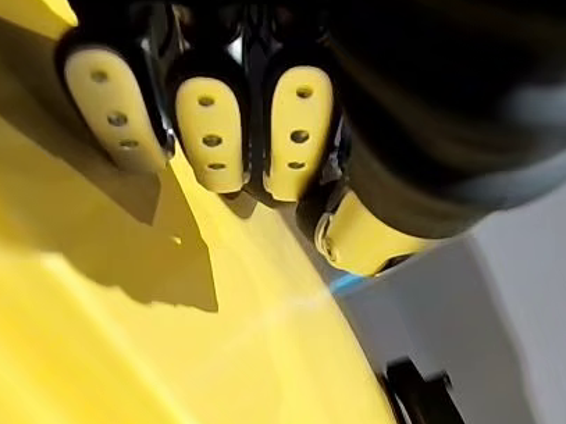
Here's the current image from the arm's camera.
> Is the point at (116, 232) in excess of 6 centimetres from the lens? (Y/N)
Y
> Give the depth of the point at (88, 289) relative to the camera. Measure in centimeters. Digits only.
6.9
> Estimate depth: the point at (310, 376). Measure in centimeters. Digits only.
15.8
